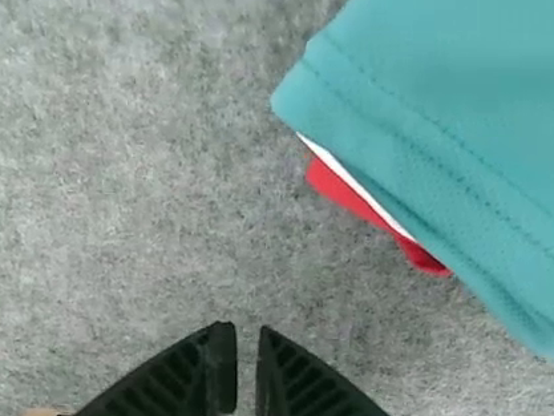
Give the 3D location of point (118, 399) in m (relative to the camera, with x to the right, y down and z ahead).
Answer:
(-0.027, 0.033, 0.101)

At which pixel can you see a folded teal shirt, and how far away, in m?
(504, 124), 0.121 m

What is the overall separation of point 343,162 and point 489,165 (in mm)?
30

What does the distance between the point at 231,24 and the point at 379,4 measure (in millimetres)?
68

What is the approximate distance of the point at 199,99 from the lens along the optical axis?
0.185m

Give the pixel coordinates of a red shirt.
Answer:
[371,210]

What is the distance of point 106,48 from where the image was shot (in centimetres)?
18.0

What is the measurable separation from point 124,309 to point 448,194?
142mm

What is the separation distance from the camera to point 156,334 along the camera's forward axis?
0.229 metres

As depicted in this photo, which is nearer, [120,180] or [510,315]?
[510,315]

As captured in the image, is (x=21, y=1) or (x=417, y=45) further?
(x=21, y=1)

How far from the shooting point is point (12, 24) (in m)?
0.179

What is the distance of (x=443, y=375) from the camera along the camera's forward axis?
9.07 inches

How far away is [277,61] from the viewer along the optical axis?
0.178 m

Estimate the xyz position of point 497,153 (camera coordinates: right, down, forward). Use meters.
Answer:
(0.045, -0.011, 0.123)

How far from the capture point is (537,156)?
0.122 m

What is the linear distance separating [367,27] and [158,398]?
3.10 inches

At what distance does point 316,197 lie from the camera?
0.199m

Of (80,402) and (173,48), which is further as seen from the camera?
(80,402)
